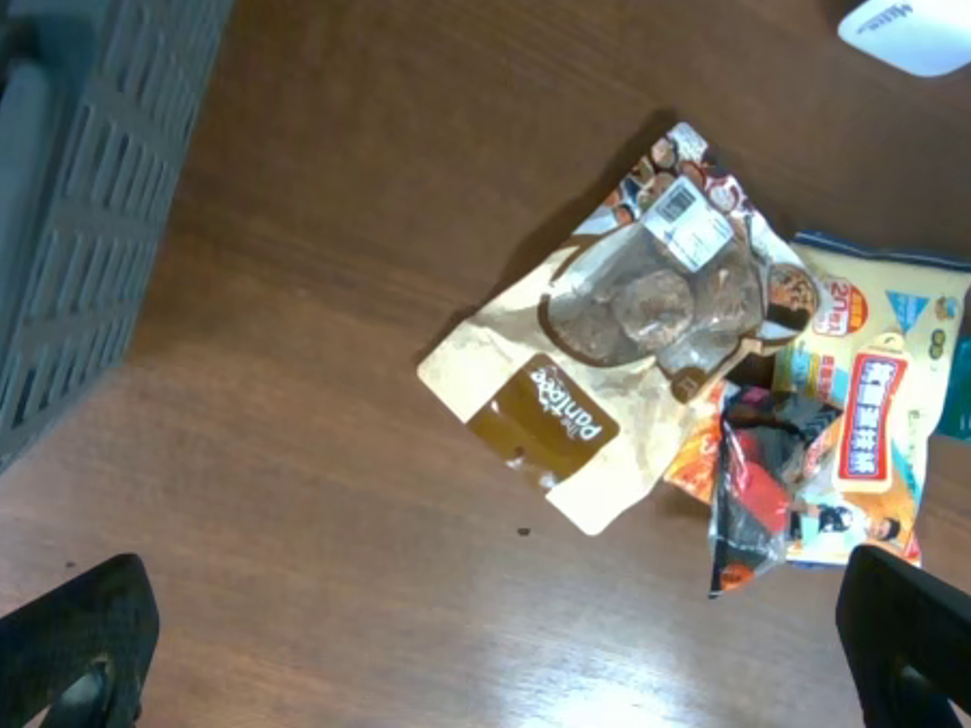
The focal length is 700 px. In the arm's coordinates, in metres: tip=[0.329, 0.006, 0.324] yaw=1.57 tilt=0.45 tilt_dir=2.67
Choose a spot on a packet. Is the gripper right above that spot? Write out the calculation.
Packet: pixel (574, 372)
Going straight down, the gripper lands at: (383, 363)
Offset right in the image ≈ 0.111 m
Offset up in the image ≈ -0.003 m
Image right, in the arm's axes = (cos(yaw), sin(yaw)) = (cos(1.57), sin(1.57)) = (0.001, 1.000)
Image up, in the arm's axes = (-sin(yaw), cos(yaw)) = (-1.000, 0.001)
Move = offset right × image right + offset up × image up = 0.111 × (0.001, 1.000) + (-0.003) × (-1.000, 0.001) = (0.003, 0.111) m
Goal = tip + move = (0.329, 0.006) + (0.003, 0.111) = (0.332, 0.117) m
Length of the move = √(0.003² + 0.111²) = 0.111 m
Lined up (within 0.02 m)? 0.111 ≥ 0.02, so no
